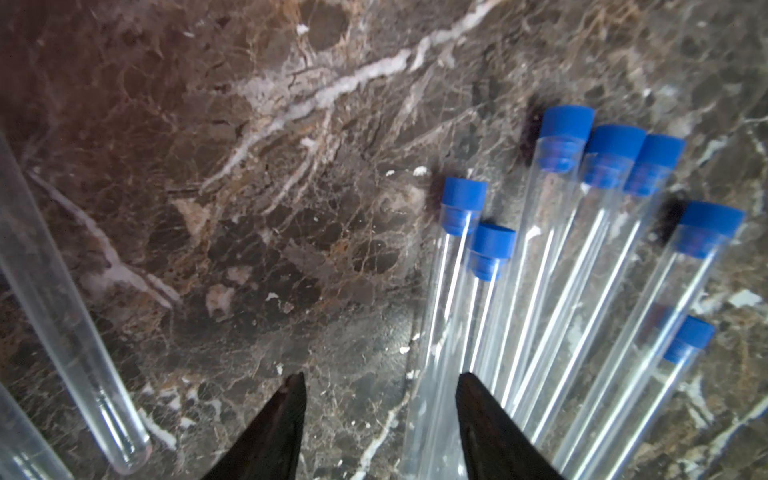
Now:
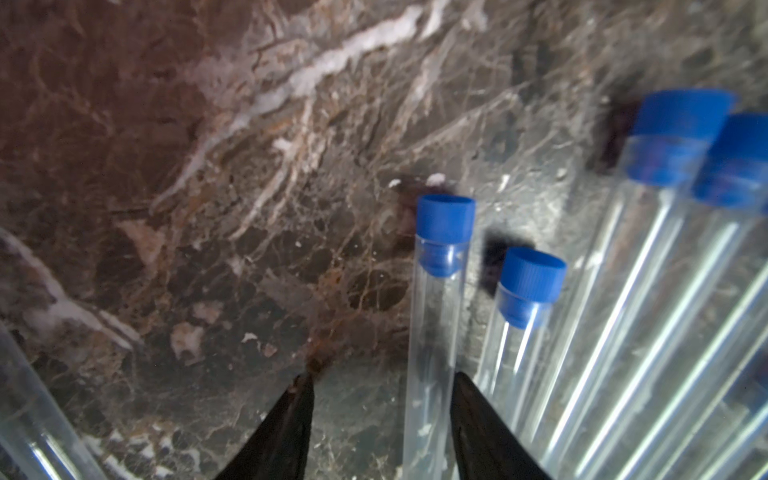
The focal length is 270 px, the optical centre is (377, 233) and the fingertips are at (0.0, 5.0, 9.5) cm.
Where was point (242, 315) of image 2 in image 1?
[267, 277]
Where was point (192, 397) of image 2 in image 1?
[219, 351]
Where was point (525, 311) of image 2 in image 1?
[490, 266]
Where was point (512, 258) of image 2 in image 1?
[479, 228]
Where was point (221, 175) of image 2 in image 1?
[259, 164]
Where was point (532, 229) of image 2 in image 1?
[490, 209]
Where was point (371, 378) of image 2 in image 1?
[369, 330]
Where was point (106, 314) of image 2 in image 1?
[152, 277]
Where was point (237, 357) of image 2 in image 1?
[260, 313]
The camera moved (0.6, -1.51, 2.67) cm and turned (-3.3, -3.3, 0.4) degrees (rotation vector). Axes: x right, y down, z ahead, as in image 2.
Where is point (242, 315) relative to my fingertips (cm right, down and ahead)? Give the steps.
Match in image 1: (267, 277)
Lens distortion: small
Corrected for the turn = (267, 277) rotated by (3.3, 3.3, -0.4) degrees = (286, 261)
Shift in y = 261 - 315 = -54 px
Pixels from centre = 261 - 233 = 28 px
Depth = (focal length * move down - pixels from centre * move ahead) / shift = (270 * (-1.51) - 28 * 2.67) / (-54) = (-407.7 - 74.76) / (-54) = -482.46 / (-54) = 8.9 cm
Right of the camera ≈ -4.5 cm
Down from the camera ≈ 2.5 cm
Offset = (right, down, depth) - fingertips = (-4.5, 2.5, 8.9) - (0.0, 5.0, 9.5) = (-4.5, -2.5, -0.6) cm
Between the fingers? no
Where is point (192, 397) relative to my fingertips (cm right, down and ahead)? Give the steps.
Match in image 1: (219, 351)
Lens distortion: small
Corrected for the turn = (219, 351) rotated by (3.3, 3.3, -0.4) degrees = (243, 331)
Shift in y = 331 - 397 = -66 px
Pixels from centre = 331 - 233 = 98 px
Depth = (focal length * move down - pixels from centre * move ahead) / shift = (270 * (-1.51) - 98 * 2.67) / (-66) = (-407.7 - 261.66) / (-66) = -669.36 / (-66) = 10.1 cm
Right of the camera ≈ -6.9 cm
Down from the camera ≈ 5.8 cm
Offset = (right, down, depth) - fingertips = (-6.9, 5.8, 10.1) - (0.0, 5.0, 9.5) = (-6.9, 0.8, 0.6) cm
Between the fingers? no
